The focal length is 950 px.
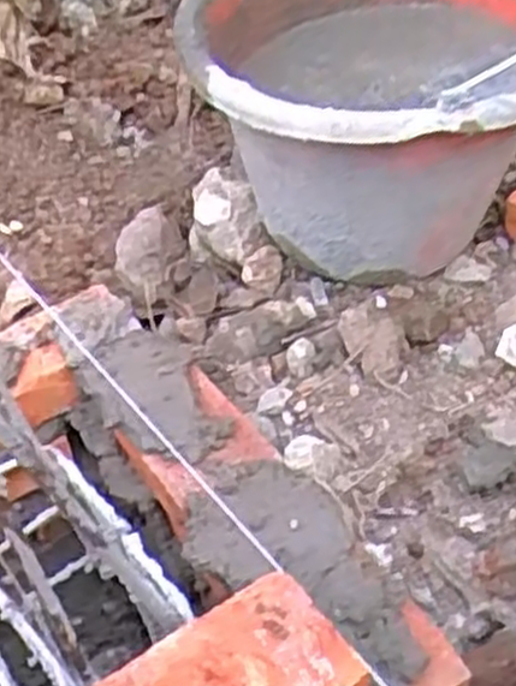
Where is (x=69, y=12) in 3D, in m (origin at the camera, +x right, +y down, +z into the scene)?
(-0.193, -0.339, 1.010)

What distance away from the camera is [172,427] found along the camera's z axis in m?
0.666

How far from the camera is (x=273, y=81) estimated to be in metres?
0.724

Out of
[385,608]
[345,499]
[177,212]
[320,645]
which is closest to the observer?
[320,645]

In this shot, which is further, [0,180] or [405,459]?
[0,180]

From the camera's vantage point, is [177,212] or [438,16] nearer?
[438,16]

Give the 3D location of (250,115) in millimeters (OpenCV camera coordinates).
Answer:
(-4, -148, 630)

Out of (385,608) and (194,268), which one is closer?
(385,608)

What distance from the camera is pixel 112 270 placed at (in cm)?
83.9

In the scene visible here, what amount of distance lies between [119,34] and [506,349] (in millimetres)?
555

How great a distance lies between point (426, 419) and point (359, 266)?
0.142 metres

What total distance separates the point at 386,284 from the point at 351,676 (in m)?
0.389

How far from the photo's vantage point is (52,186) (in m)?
0.927

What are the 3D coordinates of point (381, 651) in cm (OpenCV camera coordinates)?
(7.1, 17.7, 53.5)

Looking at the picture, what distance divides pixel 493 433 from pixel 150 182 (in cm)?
46.4

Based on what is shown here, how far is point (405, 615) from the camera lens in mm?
556

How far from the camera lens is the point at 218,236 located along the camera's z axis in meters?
0.847

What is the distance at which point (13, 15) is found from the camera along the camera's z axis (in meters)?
0.924

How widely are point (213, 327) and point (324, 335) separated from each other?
10.2 cm

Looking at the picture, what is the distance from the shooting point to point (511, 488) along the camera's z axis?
625mm

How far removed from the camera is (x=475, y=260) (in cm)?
78.6

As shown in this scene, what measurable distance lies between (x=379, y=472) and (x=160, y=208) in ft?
1.210

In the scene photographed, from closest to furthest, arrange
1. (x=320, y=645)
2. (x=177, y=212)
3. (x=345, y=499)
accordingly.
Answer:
(x=320, y=645), (x=345, y=499), (x=177, y=212)
